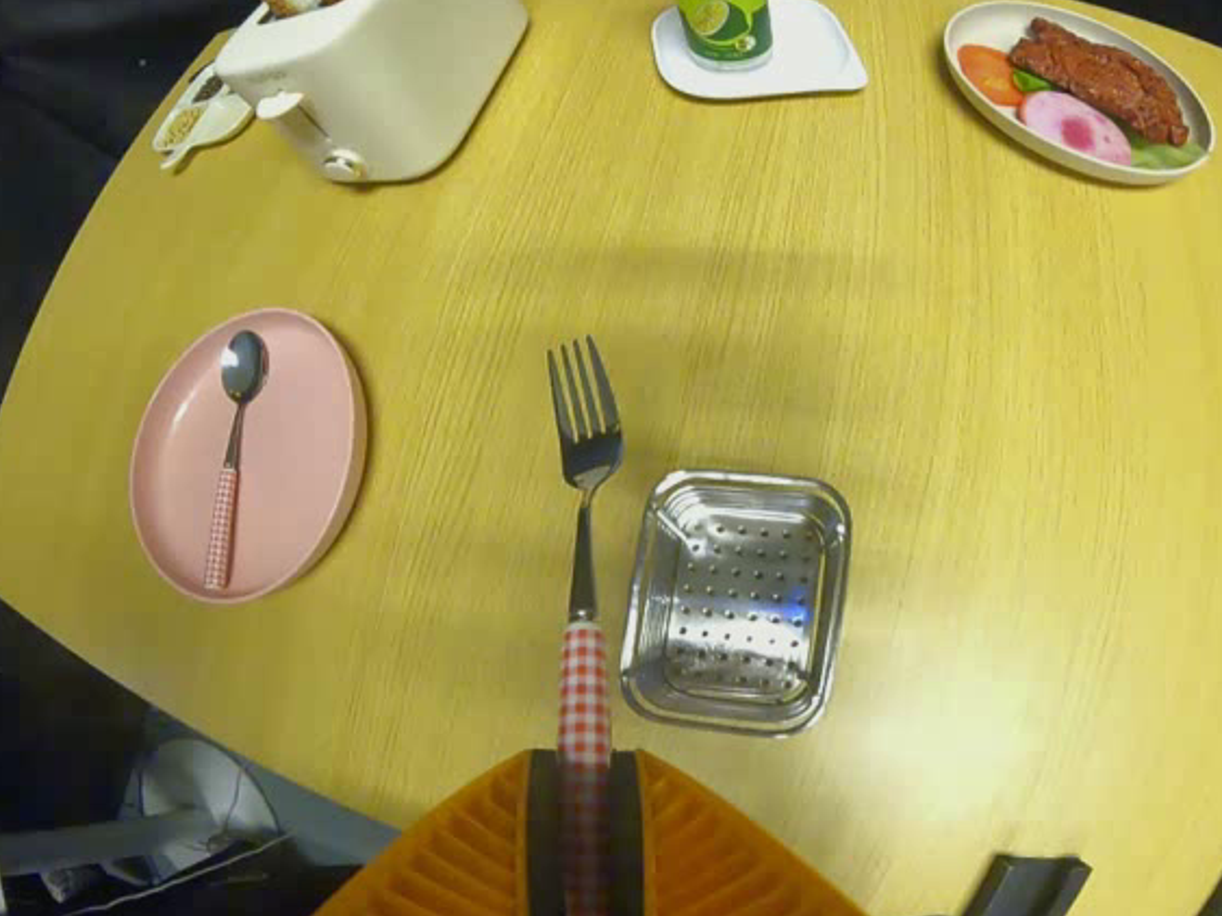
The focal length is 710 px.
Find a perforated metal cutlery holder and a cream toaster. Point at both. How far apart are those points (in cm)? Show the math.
Perforated metal cutlery holder: pixel (736, 600), depth ≈ 32.1 cm
Cream toaster: pixel (380, 44), depth ≈ 33.0 cm
Difference across the image ≈ 40.8 cm
Depth difference = 33.0 - 32.1 = 0.9 cm
Straight-line distance = sqrt(difference across the image^2 + depth difference^2) = sqrt(40.8^2 + 0.9^2) = 40.8 cm
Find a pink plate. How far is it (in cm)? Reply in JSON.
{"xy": [250, 452], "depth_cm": 43.3}
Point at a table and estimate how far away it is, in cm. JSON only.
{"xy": [1032, 391], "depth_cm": 31.2}
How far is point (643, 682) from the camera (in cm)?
31.6
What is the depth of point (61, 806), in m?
1.160
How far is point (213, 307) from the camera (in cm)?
48.4
